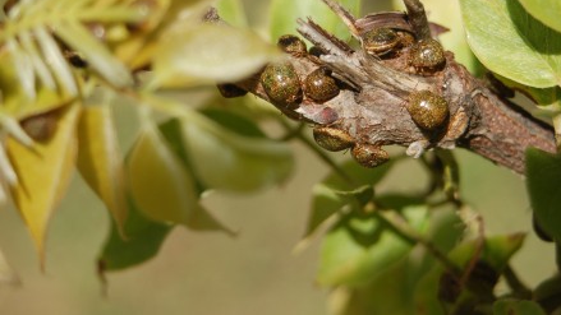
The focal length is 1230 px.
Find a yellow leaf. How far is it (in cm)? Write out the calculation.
Position in the image: (44, 174)
Edges: (41, 262), (69, 105)
Span in pixels = sqrt((69 - 41)^2 + (262 - 105)^2) = 159 px
Real span ≈ 2.0 cm
Distance = focal length * real span / span in pixels = 1230 * 2.0 / 159 = 15.5 cm
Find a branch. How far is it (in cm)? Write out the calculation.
Position in the image: (396, 84)
Edges: (294, 51), (555, 146)
Span in pixels = sqrt((555 - 294)^2 + (146 - 51)^2) = 278 px
Real span ≈ 4.1 cm
Distance = focal length * real span / span in pixels = 1230 * 4.1 / 278 = 18.1 cm
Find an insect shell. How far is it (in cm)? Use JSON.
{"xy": [281, 84], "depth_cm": 17.3}
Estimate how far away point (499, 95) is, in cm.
19.3
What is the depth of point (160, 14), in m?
0.146
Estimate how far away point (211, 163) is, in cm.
14.3
